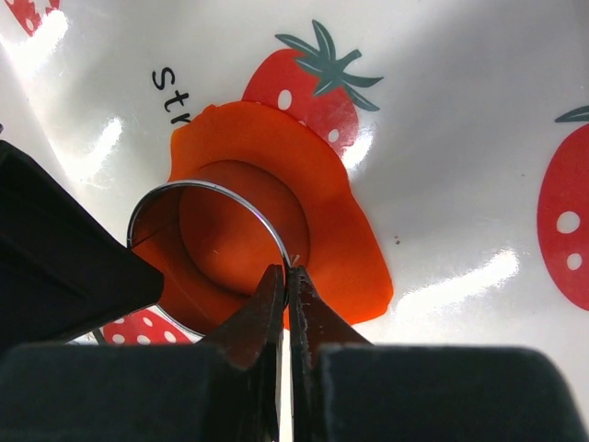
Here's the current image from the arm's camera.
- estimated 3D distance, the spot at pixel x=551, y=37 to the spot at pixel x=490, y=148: 3.5 centimeters
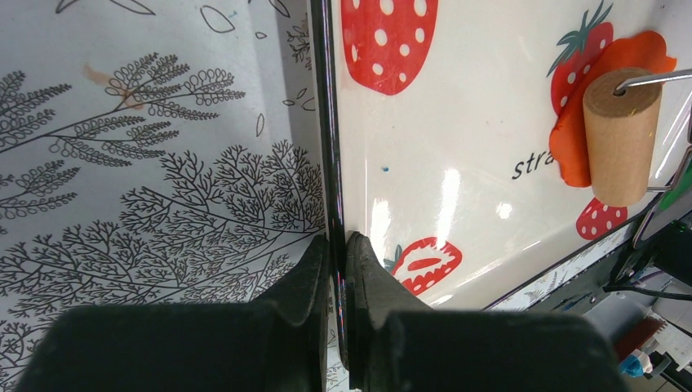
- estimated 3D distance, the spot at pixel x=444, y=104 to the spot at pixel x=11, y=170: 14.1 centimeters
